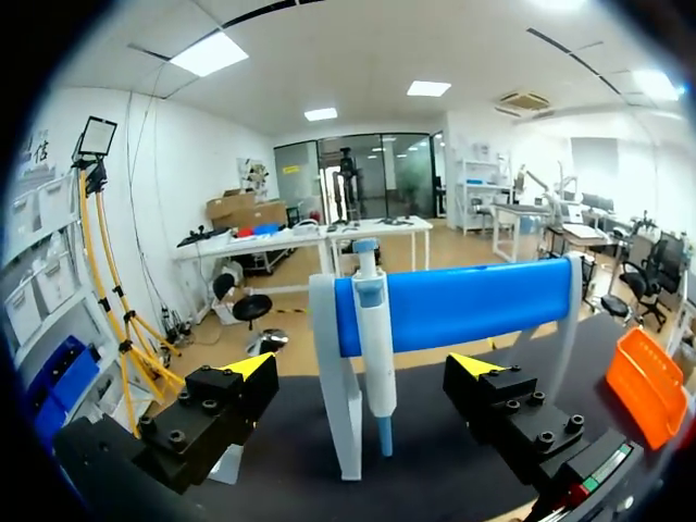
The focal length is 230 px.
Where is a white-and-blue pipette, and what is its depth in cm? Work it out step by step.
Pixel: (377, 348)
Edges: (361, 349), (392, 346)
Size in the image = √((392 - 361)² + (349 - 346)²) = 31 px
True size ≈ 2.3 cm
Depth = focal length × true size / size in the image = 230 × 2.3 / 31 = 17.1 cm
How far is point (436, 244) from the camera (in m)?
3.71
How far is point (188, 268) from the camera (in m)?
2.10
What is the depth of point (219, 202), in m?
2.45
